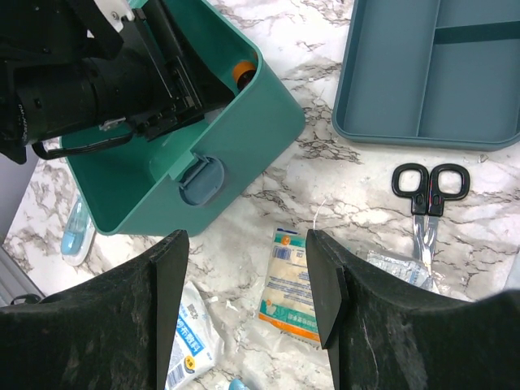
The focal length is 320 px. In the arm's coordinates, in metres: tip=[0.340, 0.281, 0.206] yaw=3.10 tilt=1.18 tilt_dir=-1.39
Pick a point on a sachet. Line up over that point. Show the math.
Sachet: at (290, 284)
Going straight down, the gripper lands at: (341, 255)
Error right in the picture ≈ -0.045 m
Error up in the picture ≈ -0.028 m
Picture right, in the arm's axes = (cos(yaw), sin(yaw)) = (cos(3.10), sin(3.10)) = (-0.999, 0.042)
Picture up, in the arm's axes = (-sin(yaw), cos(yaw)) = (-0.042, -0.999)
Move = error right × picture right + error up × picture up = -0.045 × (-0.999, 0.042) + (-0.028) × (-0.042, -0.999) = (0.046, 0.026) m
Target = tip + move = (0.340, 0.281) + (0.046, 0.026) = (0.386, 0.307) m
Distance to move = √(0.046² + 0.026²) = 0.053 m
Lined up to begin with (within 0.02 m)? 0.053 ≥ 0.02, so no
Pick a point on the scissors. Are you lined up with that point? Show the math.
Scissors: at (429, 195)
Going straight down, the gripper lands at: (341, 255)
Error right in the picture ≈ 0.084 m
Error up in the picture ≈ 0.049 m
Picture right, in the arm's axes = (cos(yaw), sin(yaw)) = (cos(3.10), sin(3.10)) = (-0.999, 0.042)
Picture up, in the arm's axes = (-sin(yaw), cos(yaw)) = (-0.042, -0.999)
Move = error right × picture right + error up × picture up = 0.084 × (-0.999, 0.042) + 0.049 × (-0.042, -0.999) = (-0.086, -0.045) m
Target = tip + move = (0.340, 0.281) + (-0.086, -0.045) = (0.254, 0.236) m
Distance to move = √((-0.086)² + (-0.045)²) = 0.097 m
Lined up (within 0.02 m)? 0.097 ≥ 0.02, so no
